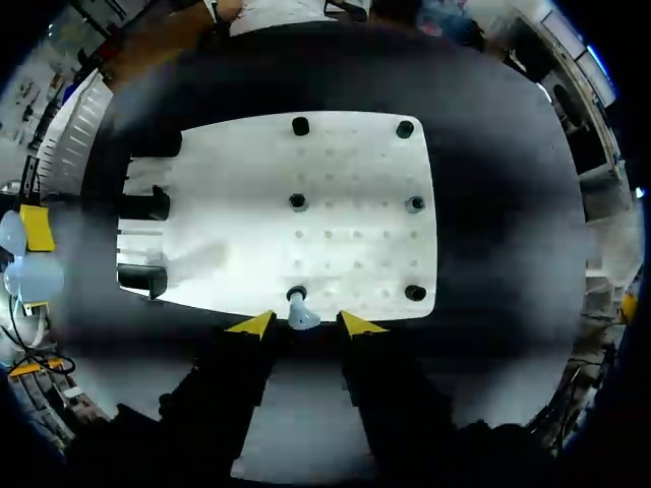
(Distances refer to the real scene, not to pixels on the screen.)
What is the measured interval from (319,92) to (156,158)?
170 mm

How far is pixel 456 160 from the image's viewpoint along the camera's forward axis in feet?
0.484

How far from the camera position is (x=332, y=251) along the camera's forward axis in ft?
0.471

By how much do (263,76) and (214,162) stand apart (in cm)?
10.5

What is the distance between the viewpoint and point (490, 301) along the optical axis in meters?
0.136

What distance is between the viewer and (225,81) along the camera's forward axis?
6.74 inches

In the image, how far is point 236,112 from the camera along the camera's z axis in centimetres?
16.5

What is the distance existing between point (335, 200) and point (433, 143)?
10.3 centimetres

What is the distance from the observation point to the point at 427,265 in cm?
13.8

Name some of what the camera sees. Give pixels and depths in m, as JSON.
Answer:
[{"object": "earbud", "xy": [300, 312], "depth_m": 0.107}]

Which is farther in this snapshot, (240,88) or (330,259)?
(240,88)

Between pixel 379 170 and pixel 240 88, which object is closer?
pixel 379 170

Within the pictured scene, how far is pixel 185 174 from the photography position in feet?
0.515

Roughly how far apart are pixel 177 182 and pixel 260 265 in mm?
107

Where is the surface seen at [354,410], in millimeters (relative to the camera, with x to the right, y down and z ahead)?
(35, 147, 136)

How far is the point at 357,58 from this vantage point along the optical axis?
16.3cm

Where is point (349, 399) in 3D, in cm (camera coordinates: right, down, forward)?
(2.9, 13.3, 13.8)
